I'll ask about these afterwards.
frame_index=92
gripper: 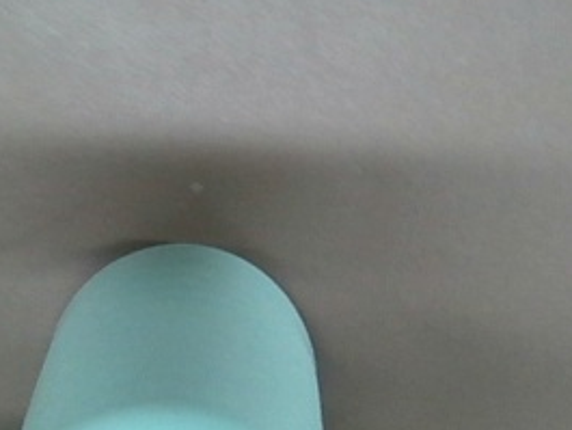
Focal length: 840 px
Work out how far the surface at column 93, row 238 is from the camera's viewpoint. 21.0 centimeters
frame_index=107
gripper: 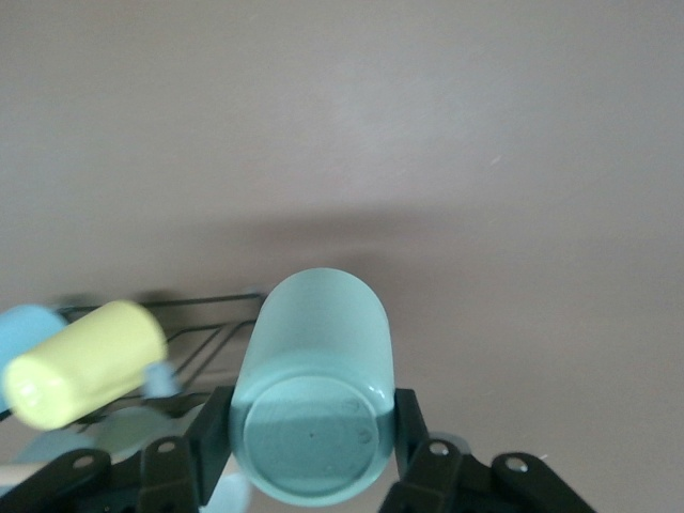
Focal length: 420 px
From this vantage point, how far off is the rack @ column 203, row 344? 42.6 centimeters
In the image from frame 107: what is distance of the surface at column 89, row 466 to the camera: 10.4 centimeters
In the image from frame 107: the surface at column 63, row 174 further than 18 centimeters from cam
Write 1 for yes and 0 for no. 1
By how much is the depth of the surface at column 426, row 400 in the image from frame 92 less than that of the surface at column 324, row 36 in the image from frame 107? 14.3 centimeters
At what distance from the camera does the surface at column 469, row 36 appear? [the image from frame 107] 36.2 centimeters
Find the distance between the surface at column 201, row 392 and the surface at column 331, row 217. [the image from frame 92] 8.3 centimeters
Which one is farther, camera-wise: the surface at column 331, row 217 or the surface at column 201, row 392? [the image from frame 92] the surface at column 331, row 217
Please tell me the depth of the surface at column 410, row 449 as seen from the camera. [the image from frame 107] 11.9 centimeters
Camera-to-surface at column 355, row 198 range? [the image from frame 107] 39.7 centimeters
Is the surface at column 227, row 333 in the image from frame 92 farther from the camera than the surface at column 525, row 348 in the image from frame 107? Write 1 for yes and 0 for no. 0
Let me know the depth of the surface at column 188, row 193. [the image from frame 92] 21.0 centimeters
